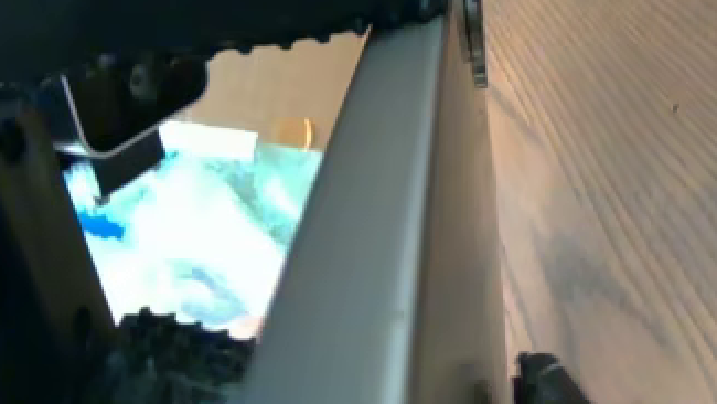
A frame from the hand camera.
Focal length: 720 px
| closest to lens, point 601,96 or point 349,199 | point 349,199 |
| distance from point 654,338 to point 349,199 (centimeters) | 23 |
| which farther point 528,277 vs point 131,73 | point 528,277 |
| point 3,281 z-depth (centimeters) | 12 |
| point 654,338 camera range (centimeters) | 26 |
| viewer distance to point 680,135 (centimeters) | 26 |
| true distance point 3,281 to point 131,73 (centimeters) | 6 |
